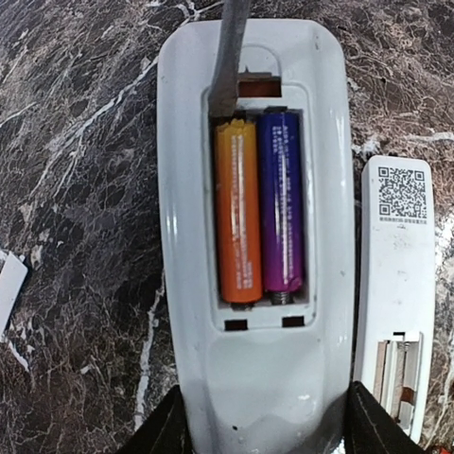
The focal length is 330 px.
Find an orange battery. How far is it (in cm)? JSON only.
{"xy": [237, 212], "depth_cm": 7.2}
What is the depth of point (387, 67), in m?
0.190
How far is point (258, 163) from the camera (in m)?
0.074
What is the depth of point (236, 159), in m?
0.071
